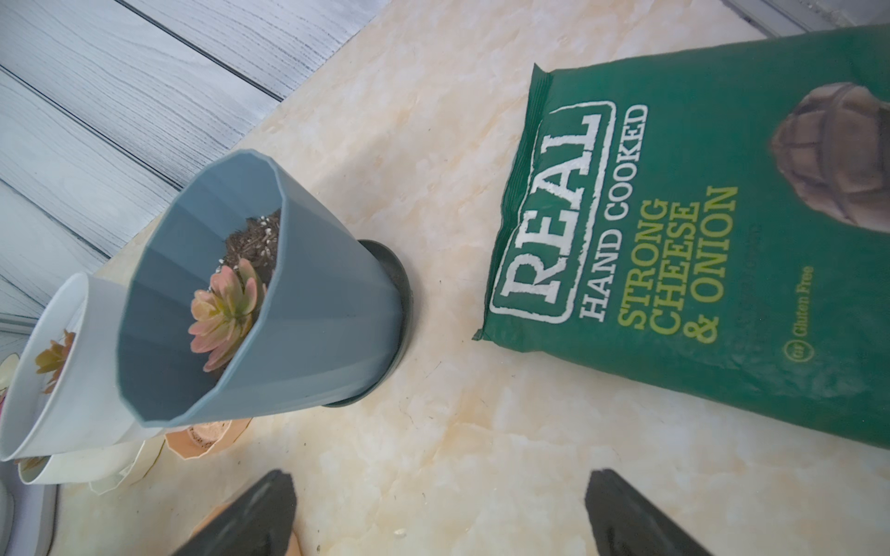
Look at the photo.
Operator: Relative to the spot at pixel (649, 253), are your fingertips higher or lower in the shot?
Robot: lower
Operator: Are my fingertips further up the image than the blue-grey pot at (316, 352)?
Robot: no
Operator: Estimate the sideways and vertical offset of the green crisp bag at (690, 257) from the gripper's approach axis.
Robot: 11.5 centimetres to the right / 3.9 centimetres up
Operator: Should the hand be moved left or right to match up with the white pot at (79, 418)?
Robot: left
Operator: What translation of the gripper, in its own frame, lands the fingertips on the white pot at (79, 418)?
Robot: 24.2 centimetres to the left / 7.1 centimetres down / 8.6 centimetres forward
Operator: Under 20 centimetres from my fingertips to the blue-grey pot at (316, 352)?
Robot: yes
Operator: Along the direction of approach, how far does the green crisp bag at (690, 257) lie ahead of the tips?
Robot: 7.5 centimetres
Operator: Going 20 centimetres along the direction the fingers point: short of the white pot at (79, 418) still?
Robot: no
